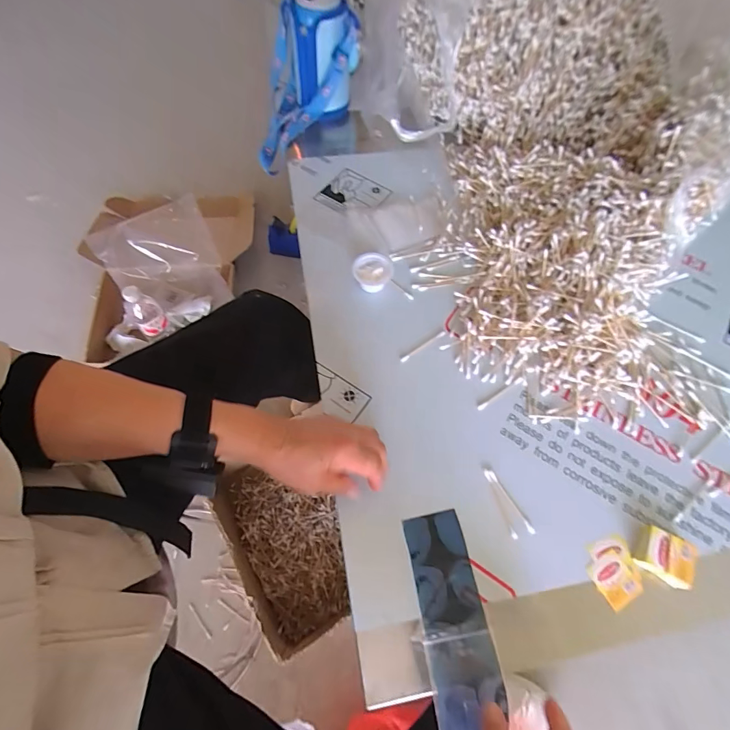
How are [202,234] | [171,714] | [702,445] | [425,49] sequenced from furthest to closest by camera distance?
1. [202,234]
2. [425,49]
3. [702,445]
4. [171,714]

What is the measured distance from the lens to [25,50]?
1054mm

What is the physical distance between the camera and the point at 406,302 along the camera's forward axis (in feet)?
1.74

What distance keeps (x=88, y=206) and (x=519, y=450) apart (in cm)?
132.4

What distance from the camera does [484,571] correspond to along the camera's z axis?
1.298ft

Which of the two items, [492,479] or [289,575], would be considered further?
[289,575]

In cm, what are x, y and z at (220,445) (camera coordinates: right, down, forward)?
(-12.4, 6.9, 33.6)

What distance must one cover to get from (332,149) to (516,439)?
0.58 meters

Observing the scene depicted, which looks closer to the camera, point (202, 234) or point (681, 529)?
point (681, 529)

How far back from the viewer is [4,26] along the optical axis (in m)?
1.06

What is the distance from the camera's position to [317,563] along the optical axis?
29.04 inches

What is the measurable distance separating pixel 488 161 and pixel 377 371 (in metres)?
0.38

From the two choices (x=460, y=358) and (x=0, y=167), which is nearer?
(x=460, y=358)

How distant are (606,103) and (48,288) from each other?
1522 millimetres

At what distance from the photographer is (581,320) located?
47.8 centimetres

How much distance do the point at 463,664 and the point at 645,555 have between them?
0.21 m

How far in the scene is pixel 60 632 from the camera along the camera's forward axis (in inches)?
9.27

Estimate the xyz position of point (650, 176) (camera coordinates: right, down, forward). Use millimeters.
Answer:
(367, -243, 505)

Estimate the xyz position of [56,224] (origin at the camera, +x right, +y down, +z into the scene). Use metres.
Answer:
(-0.908, -0.414, 1.156)

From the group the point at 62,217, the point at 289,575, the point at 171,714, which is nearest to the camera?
the point at 171,714

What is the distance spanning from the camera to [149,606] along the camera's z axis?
0.988 ft

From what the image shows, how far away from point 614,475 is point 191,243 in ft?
3.43

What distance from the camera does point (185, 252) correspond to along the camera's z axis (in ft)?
3.28
